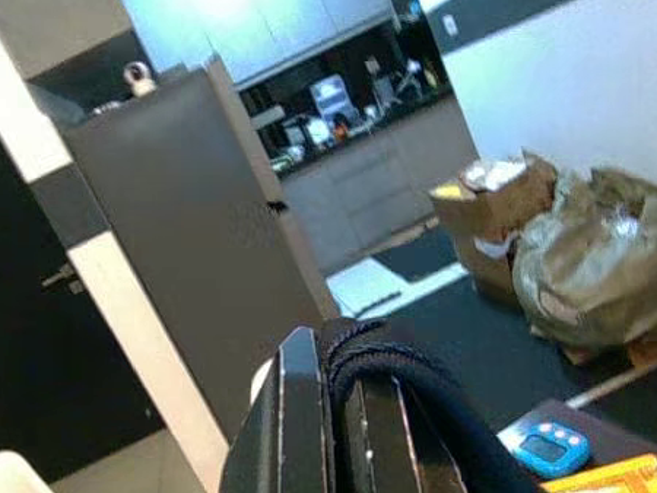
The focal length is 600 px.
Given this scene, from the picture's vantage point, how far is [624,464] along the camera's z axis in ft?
1.779

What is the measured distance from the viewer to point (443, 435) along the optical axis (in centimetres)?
8.0

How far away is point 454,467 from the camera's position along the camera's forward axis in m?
0.076

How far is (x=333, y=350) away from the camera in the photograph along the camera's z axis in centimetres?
9.1

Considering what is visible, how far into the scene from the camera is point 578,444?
61.6 cm

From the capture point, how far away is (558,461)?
23.45 inches

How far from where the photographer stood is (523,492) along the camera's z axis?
80 mm
